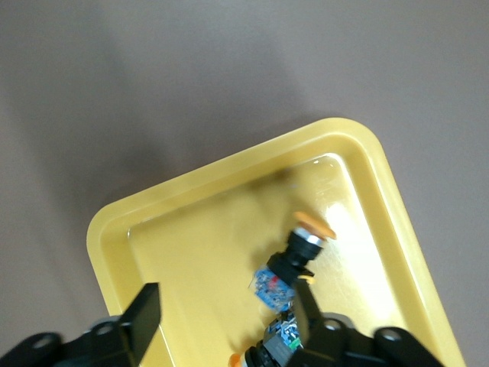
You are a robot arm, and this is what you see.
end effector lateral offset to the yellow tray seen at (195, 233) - Left by 35 mm
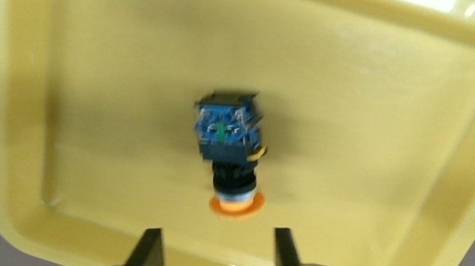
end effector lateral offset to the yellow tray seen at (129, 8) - Left by 60 mm
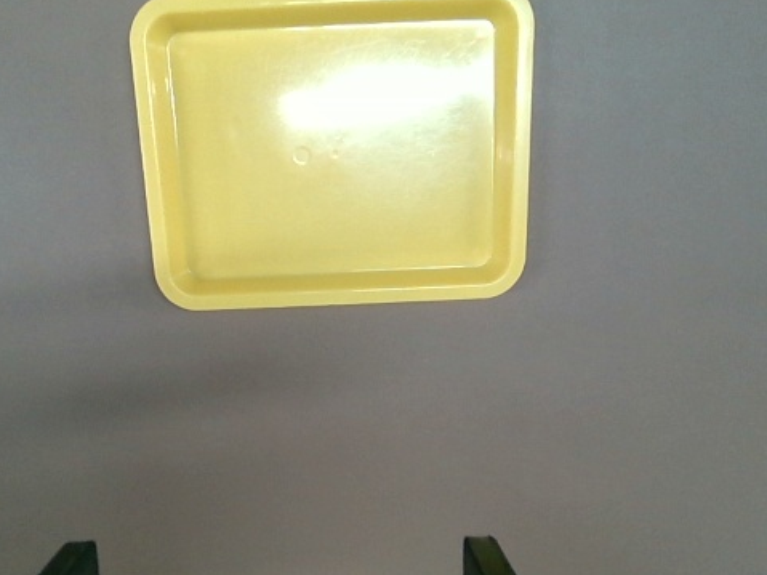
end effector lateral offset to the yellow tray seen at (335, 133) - Right by 26 mm
